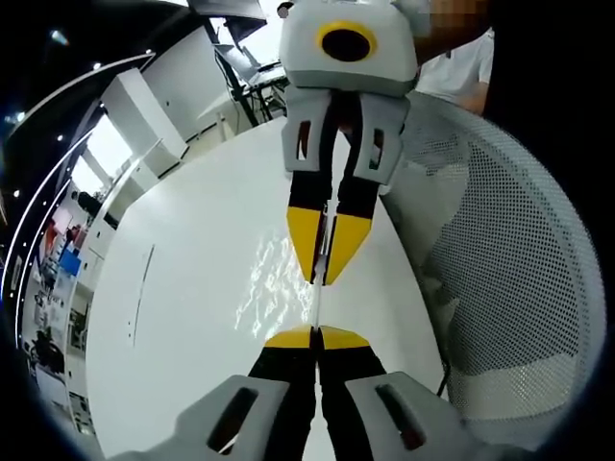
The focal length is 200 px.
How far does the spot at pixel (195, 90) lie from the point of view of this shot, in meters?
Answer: 2.967m.
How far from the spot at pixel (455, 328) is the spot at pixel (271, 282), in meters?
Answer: 0.253m.
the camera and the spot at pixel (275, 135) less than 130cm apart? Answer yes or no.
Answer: Yes.
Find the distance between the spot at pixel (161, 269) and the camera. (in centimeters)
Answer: 38.2cm.
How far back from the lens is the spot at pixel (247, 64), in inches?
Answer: 26.4in.
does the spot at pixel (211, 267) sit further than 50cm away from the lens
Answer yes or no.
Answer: No.
